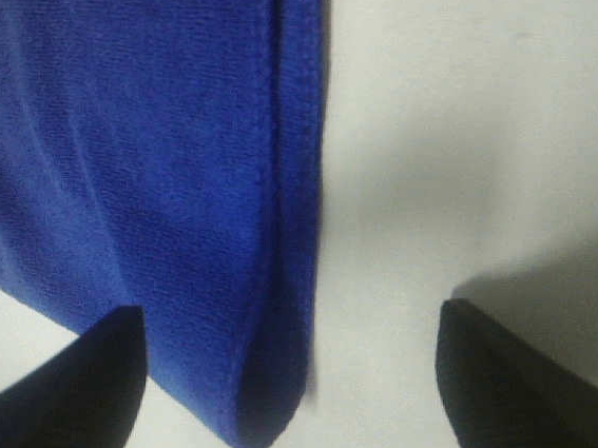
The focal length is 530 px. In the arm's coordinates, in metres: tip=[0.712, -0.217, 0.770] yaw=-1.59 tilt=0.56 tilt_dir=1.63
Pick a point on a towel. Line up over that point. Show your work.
Towel: pixel (137, 109)
Spot straight below the gripper: (322, 307)
Offset right in the picture: about -0.058 m
Offset up in the picture: about 0.043 m
Picture right, in the arm's axes = (cos(yaw), sin(yaw)) = (cos(-1.59), sin(-1.59)) = (-0.019, -1.000)
Picture up, in the arm's axes = (-sin(yaw), cos(yaw)) = (1.000, -0.019)
Move = offset right * picture right + offset up * picture up = -0.058 * (-0.019, -1.000) + 0.043 * (1.000, -0.019) = (0.044, 0.057) m
New position = tip + move = (0.712, -0.217) + (0.044, 0.057) = (0.756, -0.160) m
Length of the move = sqrt(0.044^2 + 0.057^2) = 0.072 m
Lined up already (within 0.02 m)? 0.072 >= 0.02, so no
